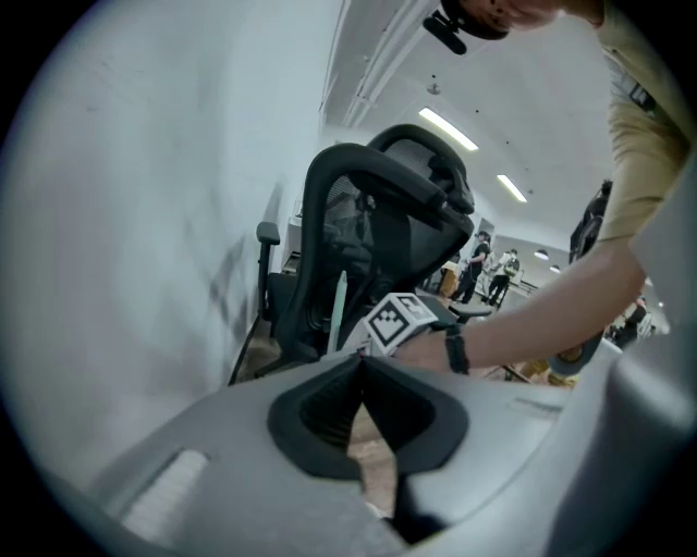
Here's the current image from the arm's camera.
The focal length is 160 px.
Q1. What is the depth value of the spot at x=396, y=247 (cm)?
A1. roughly 46.2 cm

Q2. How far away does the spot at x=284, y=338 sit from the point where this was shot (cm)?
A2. roughly 47.8 cm

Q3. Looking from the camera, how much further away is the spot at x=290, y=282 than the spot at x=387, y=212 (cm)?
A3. roughly 42.0 cm

